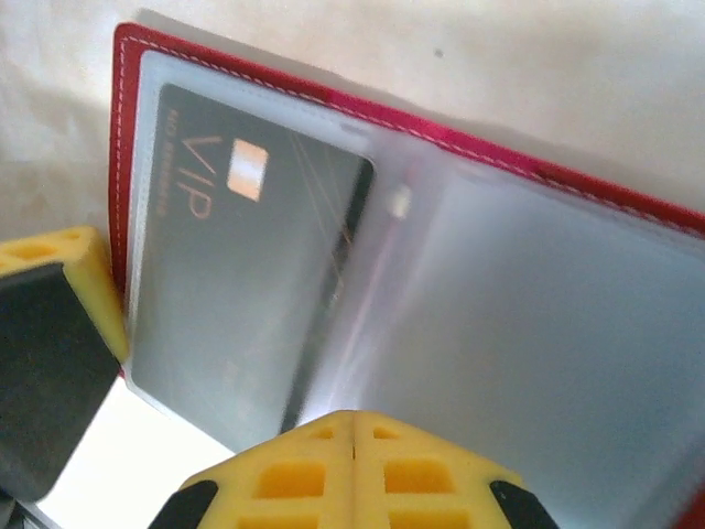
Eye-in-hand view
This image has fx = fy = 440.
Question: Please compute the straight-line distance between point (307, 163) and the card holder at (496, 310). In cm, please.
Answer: I get 4.9 centimeters.

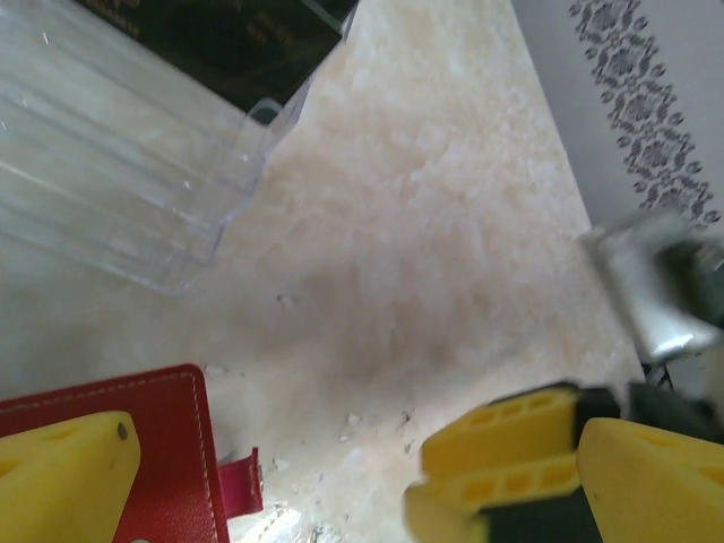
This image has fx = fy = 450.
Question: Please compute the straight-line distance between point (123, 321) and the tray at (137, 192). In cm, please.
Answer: I get 5.7 centimeters.

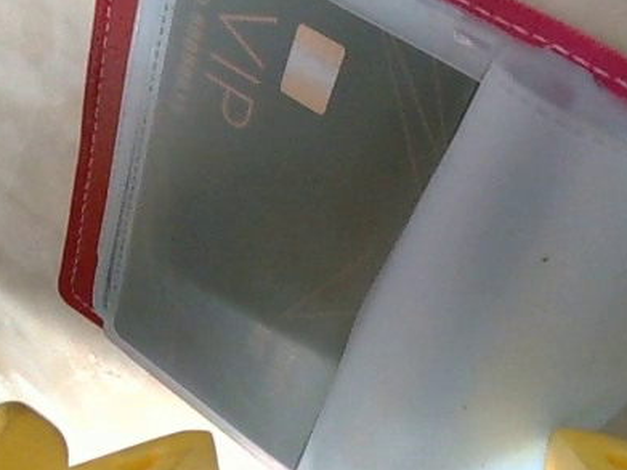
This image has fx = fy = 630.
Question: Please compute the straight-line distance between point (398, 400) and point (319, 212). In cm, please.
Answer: I get 3.2 centimeters.

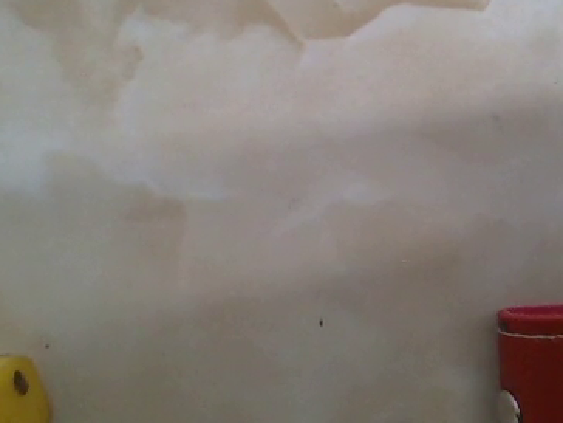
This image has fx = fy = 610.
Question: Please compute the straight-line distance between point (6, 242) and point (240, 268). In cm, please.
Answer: I get 3.7 centimeters.

